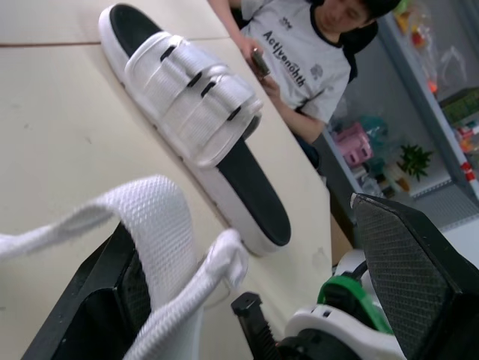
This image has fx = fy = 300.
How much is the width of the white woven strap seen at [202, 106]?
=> 104 mm
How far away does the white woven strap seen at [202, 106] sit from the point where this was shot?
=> 235 mm
